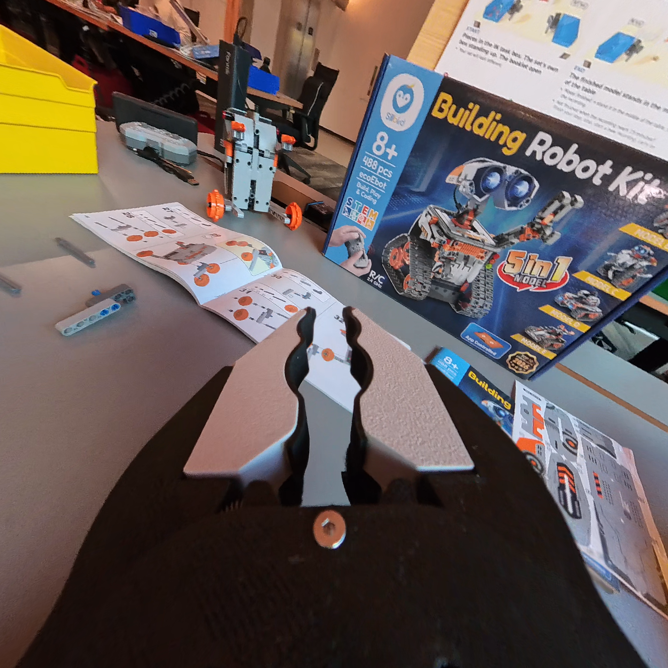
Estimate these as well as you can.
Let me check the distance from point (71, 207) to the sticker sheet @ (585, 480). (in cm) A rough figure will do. Somewhere around 58cm.
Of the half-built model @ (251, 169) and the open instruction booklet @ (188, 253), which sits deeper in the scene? the half-built model
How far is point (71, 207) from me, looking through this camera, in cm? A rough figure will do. 30cm, roughly.
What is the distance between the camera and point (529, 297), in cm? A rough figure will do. I'd estimate 30cm.
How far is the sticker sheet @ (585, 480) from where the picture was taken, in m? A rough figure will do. I'd say 0.25m.
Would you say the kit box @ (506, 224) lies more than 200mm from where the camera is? Yes.
